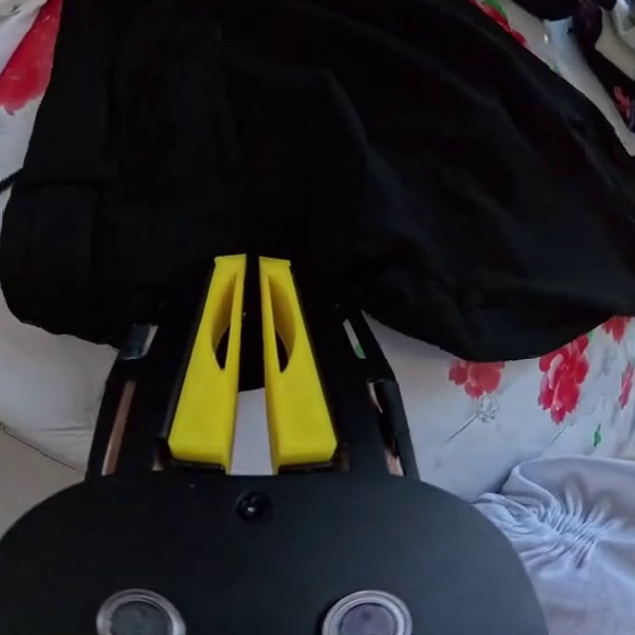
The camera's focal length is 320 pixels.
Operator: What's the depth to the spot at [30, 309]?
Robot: 12.4 centimeters
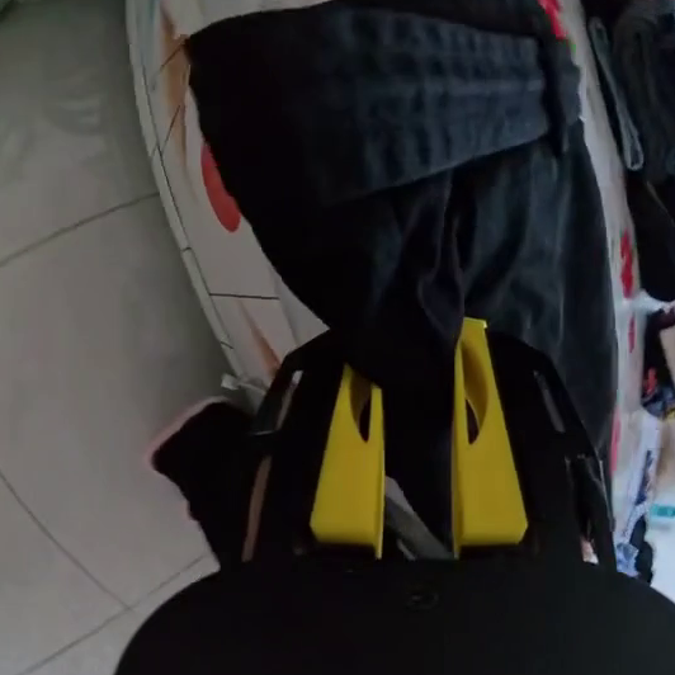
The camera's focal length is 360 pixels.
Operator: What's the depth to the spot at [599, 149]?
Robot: 38.7 centimeters
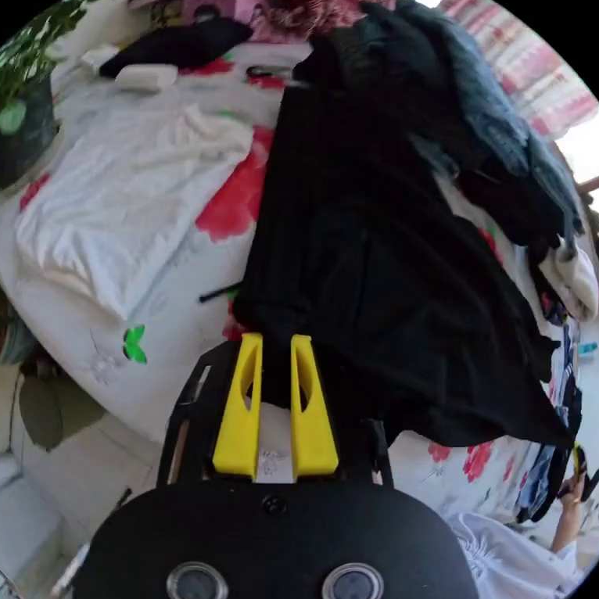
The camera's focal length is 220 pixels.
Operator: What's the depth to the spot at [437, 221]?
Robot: 26.0 centimeters
